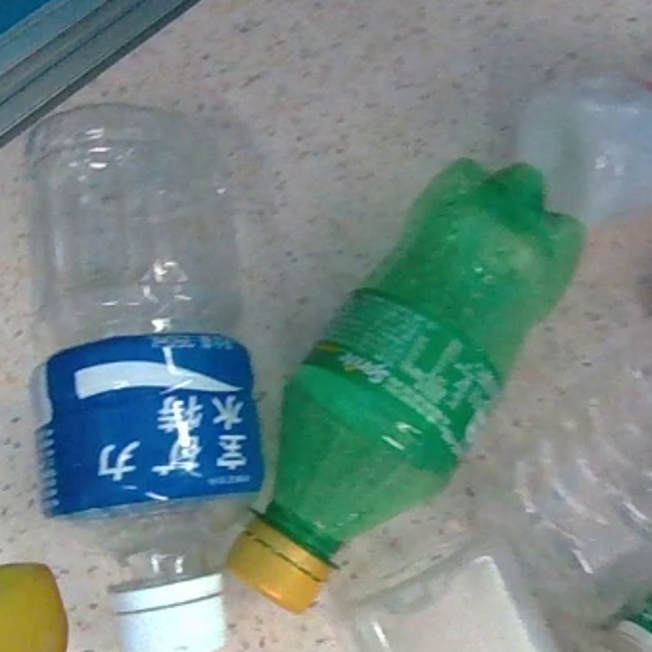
Input: Do you know how wide the green bottle at x=411, y=365 is (centimetres)? Digits only.
Output: 5
Input: Before I go further, how long is the green bottle at x=411, y=365 (centimetres)? Digits only.
Output: 16
Input: If I'm looking through this camera, how far away is the green bottle at x=411, y=365 (centimetres)? Digits only.
Output: 22
Input: I want to know how far the blue-labelled bottle at x=142, y=394 is from the camera. (in centimetres) Digits only.
Output: 20
